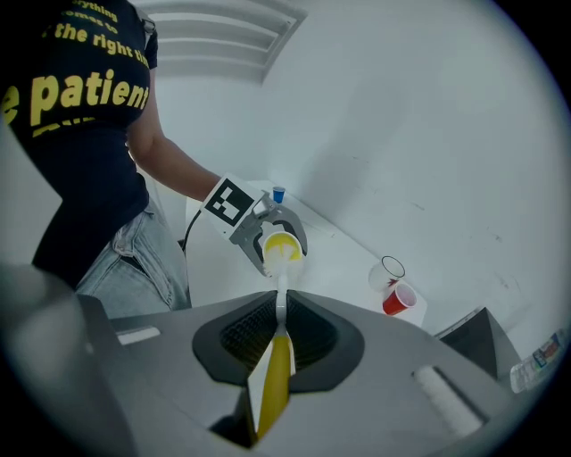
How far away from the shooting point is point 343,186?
21.51 inches

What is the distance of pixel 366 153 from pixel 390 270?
41.5 cm

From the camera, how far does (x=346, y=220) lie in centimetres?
56.7

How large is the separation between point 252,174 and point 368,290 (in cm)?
122.4

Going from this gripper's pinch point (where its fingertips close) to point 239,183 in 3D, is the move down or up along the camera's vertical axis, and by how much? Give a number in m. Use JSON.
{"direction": "up", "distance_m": 0.112}

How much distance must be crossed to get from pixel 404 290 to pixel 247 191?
445mm

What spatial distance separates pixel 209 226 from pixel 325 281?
45.9cm

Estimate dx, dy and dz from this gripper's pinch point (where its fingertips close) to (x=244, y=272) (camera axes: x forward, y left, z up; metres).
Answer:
(0.246, 0.105, -0.078)

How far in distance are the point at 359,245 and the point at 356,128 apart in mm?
475

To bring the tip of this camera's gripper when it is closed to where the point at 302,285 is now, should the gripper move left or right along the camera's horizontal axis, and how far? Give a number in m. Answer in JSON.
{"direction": "right", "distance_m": 0.054}

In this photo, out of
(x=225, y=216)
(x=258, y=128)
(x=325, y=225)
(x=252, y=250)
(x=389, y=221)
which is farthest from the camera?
(x=258, y=128)

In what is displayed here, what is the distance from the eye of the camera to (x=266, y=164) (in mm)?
1050

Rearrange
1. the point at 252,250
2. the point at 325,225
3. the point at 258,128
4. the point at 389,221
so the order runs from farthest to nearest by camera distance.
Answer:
1. the point at 258,128
2. the point at 325,225
3. the point at 389,221
4. the point at 252,250

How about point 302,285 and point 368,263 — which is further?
point 368,263

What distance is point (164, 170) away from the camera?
215 millimetres

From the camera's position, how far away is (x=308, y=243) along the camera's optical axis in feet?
1.619

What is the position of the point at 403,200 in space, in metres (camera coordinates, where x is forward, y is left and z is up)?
(0.357, -0.390, 0.083)

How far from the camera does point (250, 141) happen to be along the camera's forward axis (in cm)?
103.3

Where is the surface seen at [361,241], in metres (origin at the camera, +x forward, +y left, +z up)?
(0.523, -0.323, -0.068)

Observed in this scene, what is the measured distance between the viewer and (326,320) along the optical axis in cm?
6.3

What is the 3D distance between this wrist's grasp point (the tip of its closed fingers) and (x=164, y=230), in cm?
26.4

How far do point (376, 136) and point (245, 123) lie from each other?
1.023 meters

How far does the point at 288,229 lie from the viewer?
26.2 cm

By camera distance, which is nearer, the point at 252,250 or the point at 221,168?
the point at 252,250

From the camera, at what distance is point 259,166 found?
1.134m

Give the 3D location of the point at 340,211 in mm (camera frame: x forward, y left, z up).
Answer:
(585, -249, 65)

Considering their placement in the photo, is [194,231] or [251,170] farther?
[251,170]
